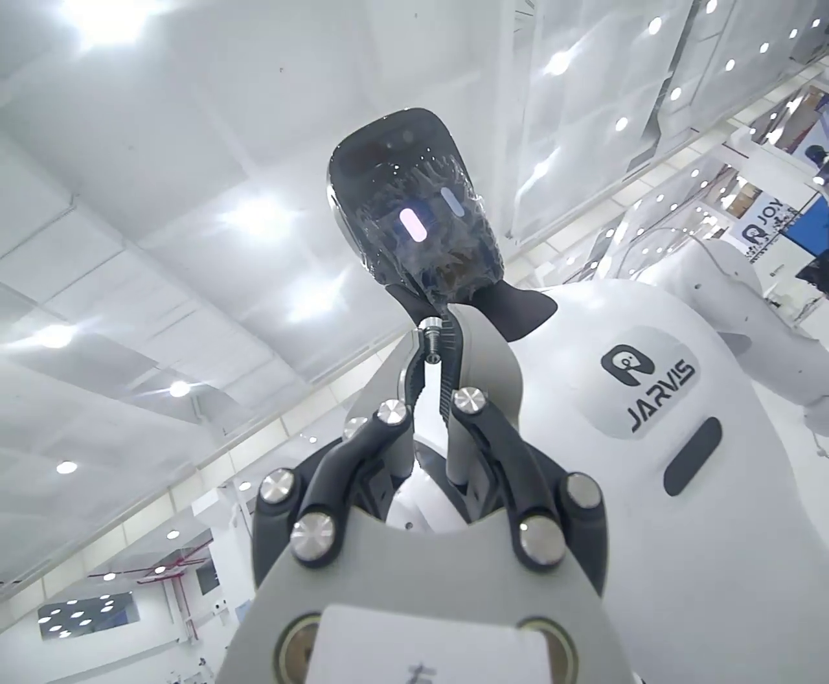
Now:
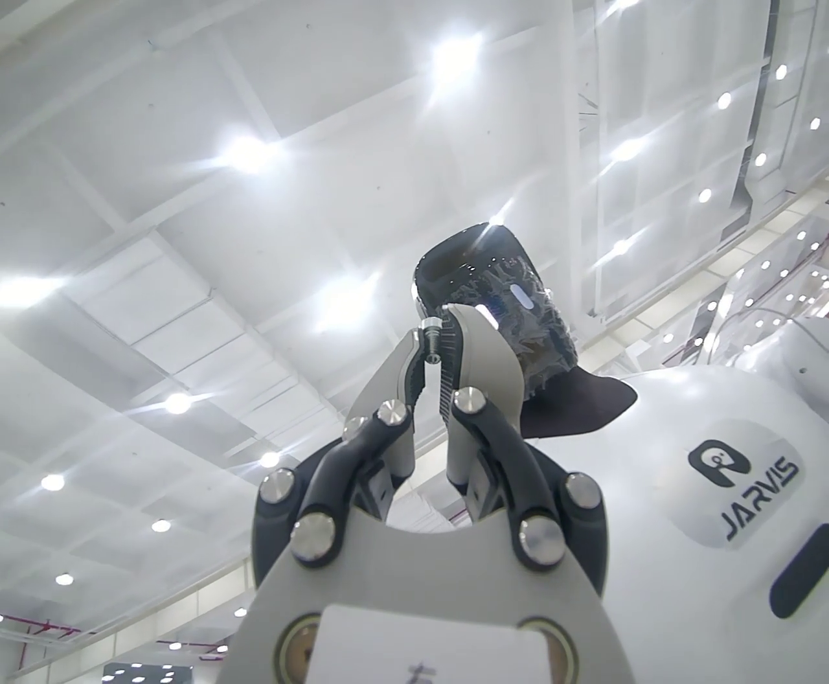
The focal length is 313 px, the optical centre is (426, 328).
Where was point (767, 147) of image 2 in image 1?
[684, 82]
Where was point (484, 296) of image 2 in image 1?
[411, 199]
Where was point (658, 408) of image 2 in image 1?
[575, 317]
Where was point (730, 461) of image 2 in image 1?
[637, 363]
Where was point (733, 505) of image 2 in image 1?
[638, 401]
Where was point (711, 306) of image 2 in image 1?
[609, 233]
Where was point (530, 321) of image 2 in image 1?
[460, 230]
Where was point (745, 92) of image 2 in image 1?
[675, 19]
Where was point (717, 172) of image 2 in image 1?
[636, 101]
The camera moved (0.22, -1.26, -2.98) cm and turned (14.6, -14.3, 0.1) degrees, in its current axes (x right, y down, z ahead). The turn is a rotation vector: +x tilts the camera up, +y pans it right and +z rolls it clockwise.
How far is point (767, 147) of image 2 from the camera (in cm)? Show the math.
Same point in image 1: (684, 82)
Lens distortion: too large to triangulate
Depth by eye ~ 384.1 cm
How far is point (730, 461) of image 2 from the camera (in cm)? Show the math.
Same point in image 1: (637, 363)
Lens distortion: too large to triangulate
Depth by eye ~ 20.0 cm
